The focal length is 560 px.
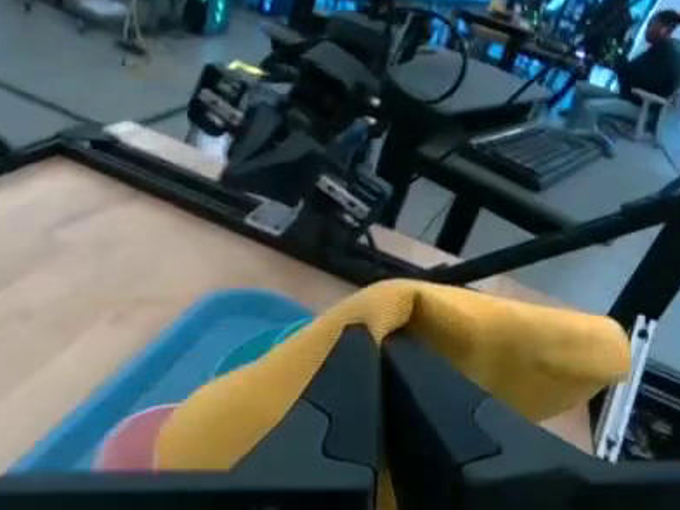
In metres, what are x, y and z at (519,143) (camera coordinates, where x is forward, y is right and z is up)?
(1.120, 0.353, 0.222)

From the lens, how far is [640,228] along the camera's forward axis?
21.56 inches

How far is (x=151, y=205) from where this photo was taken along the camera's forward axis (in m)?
0.72

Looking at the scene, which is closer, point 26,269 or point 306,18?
point 26,269

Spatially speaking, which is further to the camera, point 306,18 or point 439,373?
point 306,18

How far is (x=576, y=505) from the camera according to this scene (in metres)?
0.04

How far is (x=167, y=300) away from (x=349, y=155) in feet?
0.82

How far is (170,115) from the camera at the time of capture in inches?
128.71

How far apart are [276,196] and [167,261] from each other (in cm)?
24.6

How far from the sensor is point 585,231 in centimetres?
57.6

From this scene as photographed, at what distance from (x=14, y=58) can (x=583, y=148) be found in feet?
11.00

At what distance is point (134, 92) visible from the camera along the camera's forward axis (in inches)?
134.40

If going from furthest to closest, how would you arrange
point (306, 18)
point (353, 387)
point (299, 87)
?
point (306, 18)
point (299, 87)
point (353, 387)

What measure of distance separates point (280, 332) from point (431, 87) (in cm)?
70.6

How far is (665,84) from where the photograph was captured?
3977mm

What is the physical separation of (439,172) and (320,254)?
1.263 ft

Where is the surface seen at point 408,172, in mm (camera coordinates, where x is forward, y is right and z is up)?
(1027, 123, 150)

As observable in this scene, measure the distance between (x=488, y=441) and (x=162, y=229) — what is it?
0.66 metres

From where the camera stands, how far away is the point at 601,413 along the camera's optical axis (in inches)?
23.65

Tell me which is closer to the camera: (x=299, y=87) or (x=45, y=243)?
(x=299, y=87)

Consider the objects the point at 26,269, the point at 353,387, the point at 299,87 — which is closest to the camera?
the point at 353,387

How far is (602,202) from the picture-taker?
1069 mm

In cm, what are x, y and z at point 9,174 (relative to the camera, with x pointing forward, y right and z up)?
(67.4, -41.0, 10.0)
